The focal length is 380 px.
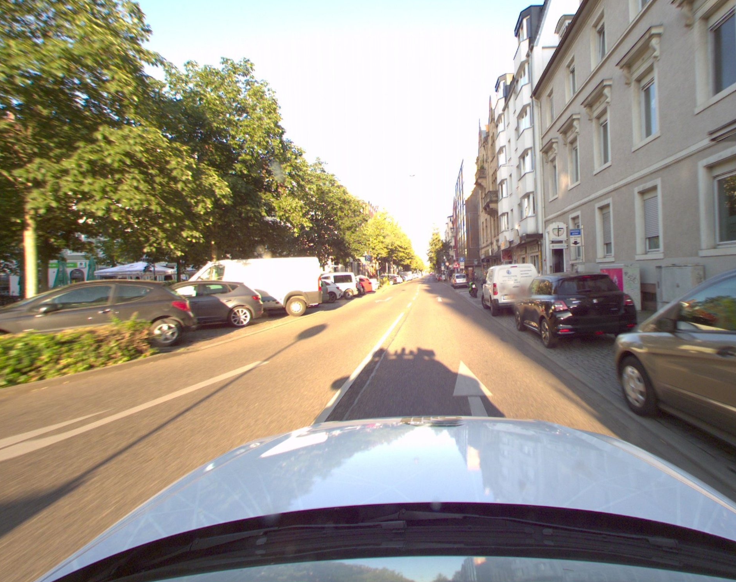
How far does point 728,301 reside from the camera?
2.72 meters

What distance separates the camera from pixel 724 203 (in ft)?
25.8

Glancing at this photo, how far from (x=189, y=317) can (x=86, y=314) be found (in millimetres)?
1748

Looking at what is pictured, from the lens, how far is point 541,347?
24.2ft

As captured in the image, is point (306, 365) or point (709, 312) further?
point (306, 365)

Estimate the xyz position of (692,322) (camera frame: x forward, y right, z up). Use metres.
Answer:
(2.90, 2.82, -0.28)

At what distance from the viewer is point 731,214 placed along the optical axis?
804 cm

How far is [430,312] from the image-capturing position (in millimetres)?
15625

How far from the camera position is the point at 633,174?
10854 mm

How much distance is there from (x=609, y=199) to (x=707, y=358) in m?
12.5

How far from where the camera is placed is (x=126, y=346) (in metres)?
7.49

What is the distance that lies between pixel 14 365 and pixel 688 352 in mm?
8236

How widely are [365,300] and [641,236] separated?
55.6ft

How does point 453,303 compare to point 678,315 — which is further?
point 453,303

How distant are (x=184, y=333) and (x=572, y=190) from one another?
1624cm

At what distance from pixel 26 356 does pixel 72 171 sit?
483 centimetres

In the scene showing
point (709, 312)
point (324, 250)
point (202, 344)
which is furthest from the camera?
point (324, 250)

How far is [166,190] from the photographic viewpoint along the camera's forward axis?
39.7ft

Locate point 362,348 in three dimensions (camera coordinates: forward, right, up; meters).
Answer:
(8.32, -0.06, -1.20)

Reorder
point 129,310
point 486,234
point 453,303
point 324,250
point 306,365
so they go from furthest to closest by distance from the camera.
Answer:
point 486,234 > point 324,250 > point 453,303 > point 129,310 > point 306,365

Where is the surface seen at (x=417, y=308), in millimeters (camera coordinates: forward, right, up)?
(17420, 2383, -813)

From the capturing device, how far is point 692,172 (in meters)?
8.26

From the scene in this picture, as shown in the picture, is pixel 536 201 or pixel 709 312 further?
pixel 536 201
